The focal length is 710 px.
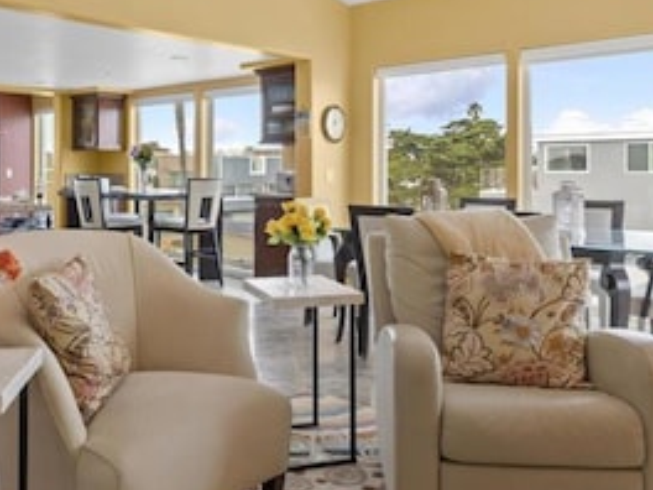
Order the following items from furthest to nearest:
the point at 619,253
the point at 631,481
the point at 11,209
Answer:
1. the point at 11,209
2. the point at 619,253
3. the point at 631,481

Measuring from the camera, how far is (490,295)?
8.36 ft

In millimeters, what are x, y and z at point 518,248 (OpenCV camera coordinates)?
(716, 1, 2812)

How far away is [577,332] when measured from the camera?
2.52 meters

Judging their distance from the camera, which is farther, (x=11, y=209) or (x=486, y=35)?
(x=486, y=35)

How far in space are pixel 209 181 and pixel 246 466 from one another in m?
4.96

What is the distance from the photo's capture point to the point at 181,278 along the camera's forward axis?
8.49ft

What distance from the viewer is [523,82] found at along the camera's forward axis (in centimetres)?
579

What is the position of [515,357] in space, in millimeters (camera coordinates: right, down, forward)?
(612, 360, 2482)

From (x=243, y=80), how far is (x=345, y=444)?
6.03m

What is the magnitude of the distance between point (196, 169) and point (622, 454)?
24.7 ft

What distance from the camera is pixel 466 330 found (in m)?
2.54

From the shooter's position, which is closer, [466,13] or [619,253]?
[619,253]

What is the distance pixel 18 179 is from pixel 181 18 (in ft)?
21.1

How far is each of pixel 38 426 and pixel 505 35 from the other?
193 inches

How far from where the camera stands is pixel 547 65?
5713 mm

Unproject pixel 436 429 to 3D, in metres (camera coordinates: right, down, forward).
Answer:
(0.31, 0.53, 2.21)

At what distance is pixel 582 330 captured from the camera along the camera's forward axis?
2548 millimetres

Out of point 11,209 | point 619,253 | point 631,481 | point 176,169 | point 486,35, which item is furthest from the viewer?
point 176,169

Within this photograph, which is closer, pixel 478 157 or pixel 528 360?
pixel 528 360

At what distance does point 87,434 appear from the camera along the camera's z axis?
1.94m

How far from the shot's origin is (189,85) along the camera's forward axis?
29.3 ft

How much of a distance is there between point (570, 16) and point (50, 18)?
12.5 ft
